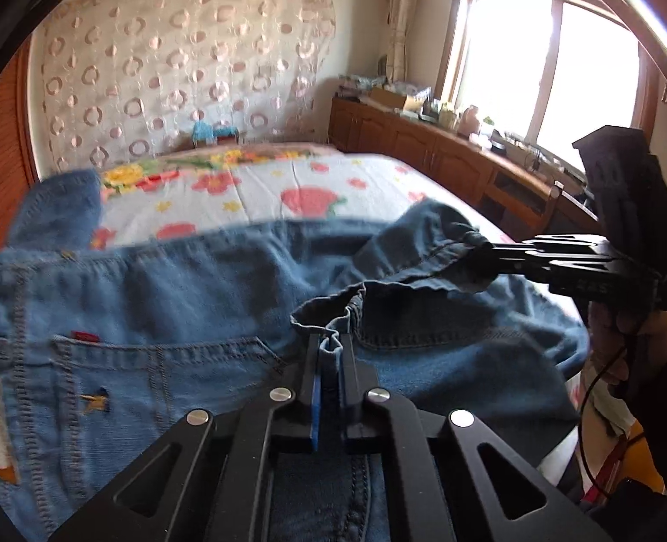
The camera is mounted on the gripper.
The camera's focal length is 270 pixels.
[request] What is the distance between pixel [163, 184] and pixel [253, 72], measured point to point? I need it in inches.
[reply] 70.4
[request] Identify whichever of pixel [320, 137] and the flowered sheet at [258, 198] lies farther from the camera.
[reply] pixel [320, 137]
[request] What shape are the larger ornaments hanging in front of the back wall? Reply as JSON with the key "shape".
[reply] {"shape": "ring"}
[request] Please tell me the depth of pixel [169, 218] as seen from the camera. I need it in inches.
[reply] 10.4
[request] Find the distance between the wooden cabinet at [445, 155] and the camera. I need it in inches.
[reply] 52.7
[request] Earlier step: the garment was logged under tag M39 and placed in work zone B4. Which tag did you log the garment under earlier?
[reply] Tag M39
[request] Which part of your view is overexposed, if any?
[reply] The window at the upper right is blown out to white.
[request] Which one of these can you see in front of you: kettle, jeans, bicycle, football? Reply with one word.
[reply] Jeans
